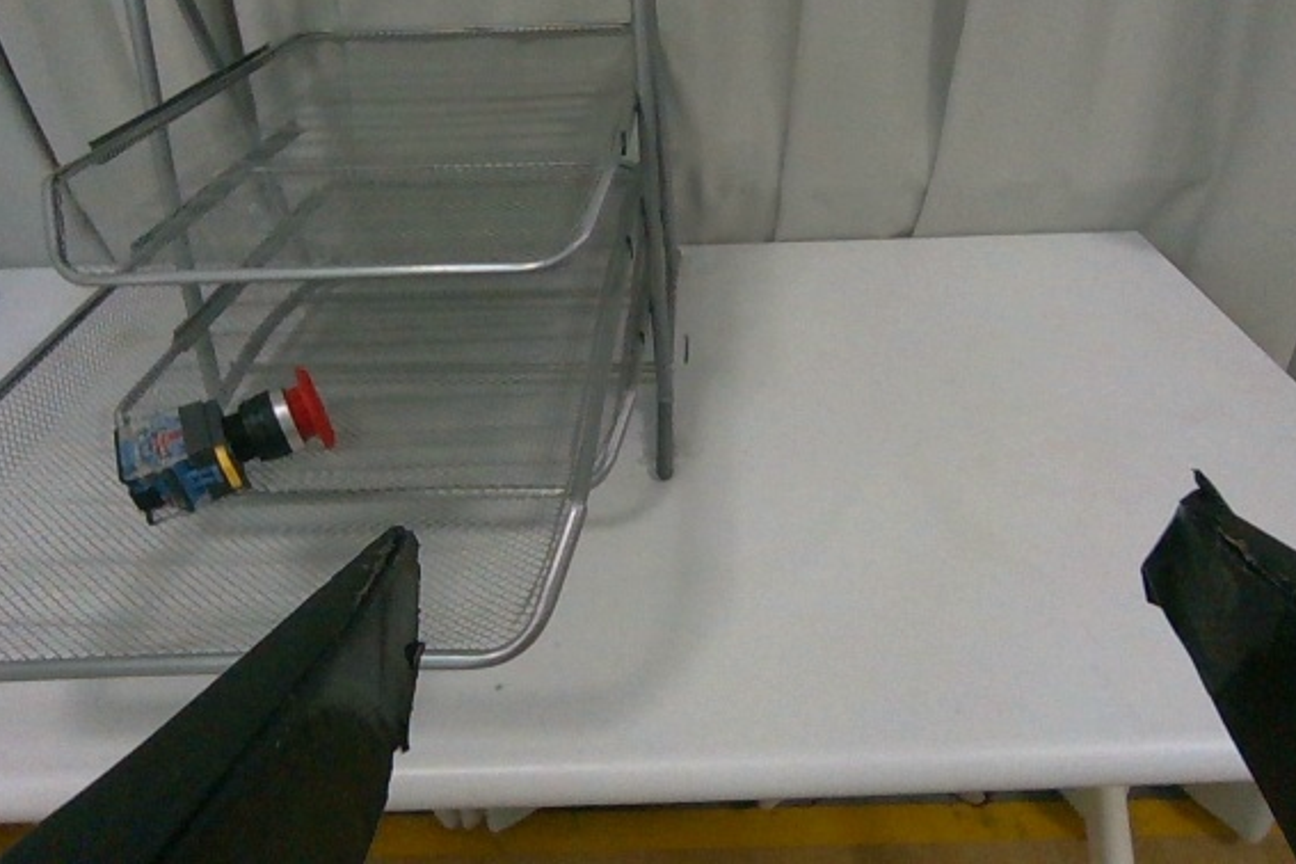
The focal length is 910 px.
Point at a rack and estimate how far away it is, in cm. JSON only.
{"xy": [323, 165], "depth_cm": 65.8}
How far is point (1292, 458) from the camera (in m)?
0.51
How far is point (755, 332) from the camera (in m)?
0.63
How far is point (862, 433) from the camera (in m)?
0.53
